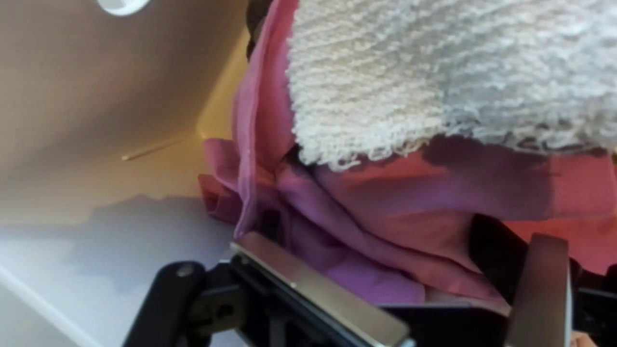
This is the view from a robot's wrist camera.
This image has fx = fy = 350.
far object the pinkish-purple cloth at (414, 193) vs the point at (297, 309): The pinkish-purple cloth at (414, 193).
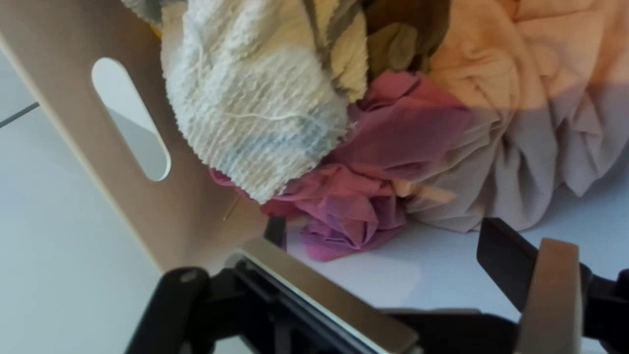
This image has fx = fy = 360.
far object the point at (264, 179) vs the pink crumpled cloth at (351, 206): The pink crumpled cloth at (351, 206).
